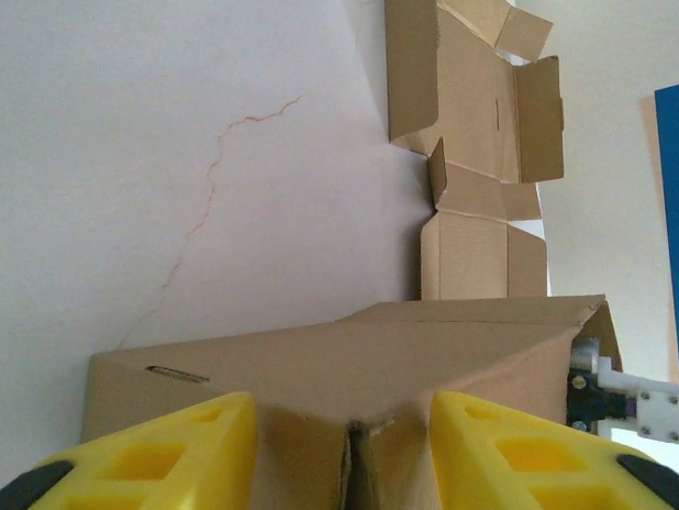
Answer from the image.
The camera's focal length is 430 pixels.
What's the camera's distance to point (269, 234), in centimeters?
Close to 25.6cm.
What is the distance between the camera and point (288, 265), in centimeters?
Depth: 26.5cm.
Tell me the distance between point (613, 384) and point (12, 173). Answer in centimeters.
26.4cm or so.
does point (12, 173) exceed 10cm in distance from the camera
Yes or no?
Yes
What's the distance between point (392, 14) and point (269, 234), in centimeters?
Best guess: 21.7cm.
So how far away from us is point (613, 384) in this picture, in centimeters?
Roughly 18.7cm from the viewpoint.
